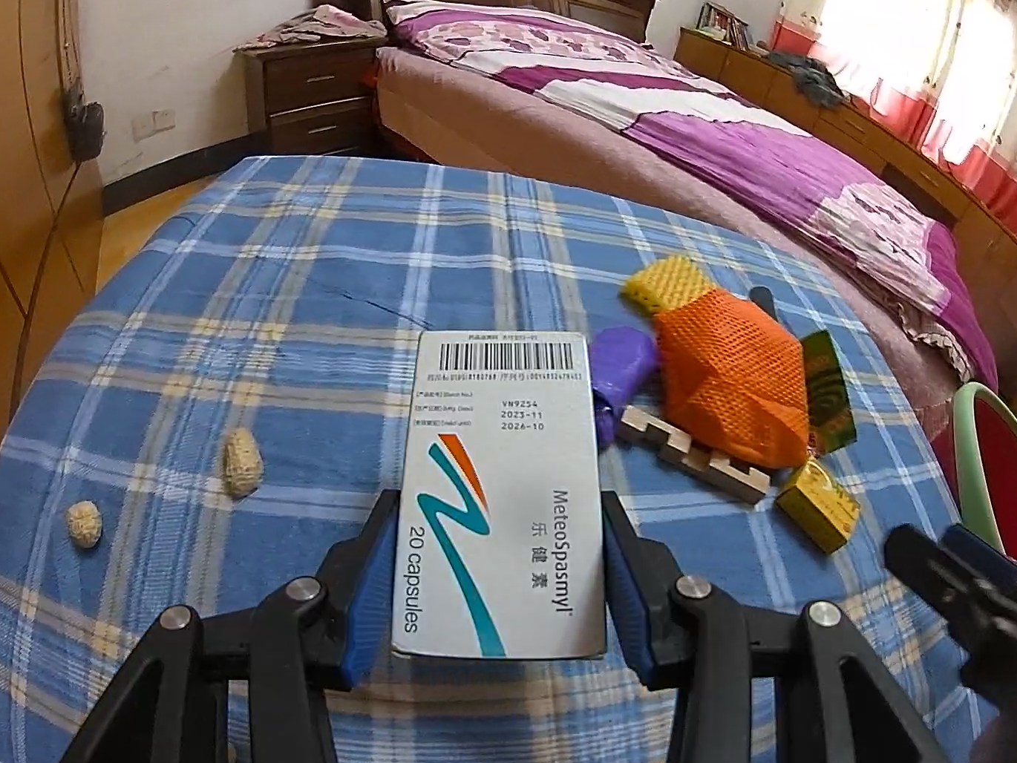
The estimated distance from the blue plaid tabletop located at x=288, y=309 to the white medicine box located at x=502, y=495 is 16.1 cm.
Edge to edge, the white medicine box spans 4.8 cm.
